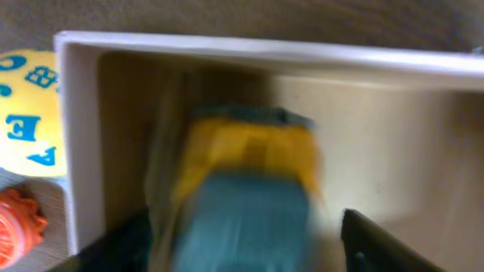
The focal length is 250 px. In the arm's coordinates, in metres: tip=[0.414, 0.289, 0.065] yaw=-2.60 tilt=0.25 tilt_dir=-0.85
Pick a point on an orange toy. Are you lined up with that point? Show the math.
Orange toy: at (23, 225)
Where the gripper would land: (245, 167)
Error right in the picture: about -0.154 m
Error up in the picture: about -0.042 m
Picture right, in the arm's axes = (cos(yaw), sin(yaw)) = (cos(-2.60), sin(-2.60)) = (-0.857, -0.516)
Picture up, in the arm's axes = (-sin(yaw), cos(yaw)) = (0.516, -0.857)
Move = error right * picture right + error up * picture up = -0.154 * (-0.857, -0.516) + (-0.042) * (0.516, -0.857) = (0.110, 0.115) m
Goal = tip + move = (0.414, 0.289) + (0.110, 0.115) = (0.524, 0.404) m
Distance to move = sqrt(0.110^2 + 0.115^2) = 0.159 m
Lined up (within 0.02 m)? 0.159 >= 0.02, so no
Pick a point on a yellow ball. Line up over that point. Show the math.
Yellow ball: at (32, 156)
Where the gripper would land: (245, 167)
Error right in the picture: about -0.096 m
Error up in the picture: about 0.021 m
Picture right, in the arm's axes = (cos(yaw), sin(yaw)) = (cos(-2.60), sin(-2.60)) = (-0.857, -0.516)
Picture up, in the arm's axes = (-sin(yaw), cos(yaw)) = (0.516, -0.857)
Move = error right * picture right + error up * picture up = -0.096 * (-0.857, -0.516) + 0.021 * (0.516, -0.857) = (0.093, 0.032) m
Goal = tip + move = (0.414, 0.289) + (0.093, 0.032) = (0.507, 0.321) m
Distance to move = sqrt(0.093^2 + 0.032^2) = 0.098 m
Lined up already (within 0.02 m)? 0.098 >= 0.02, so no
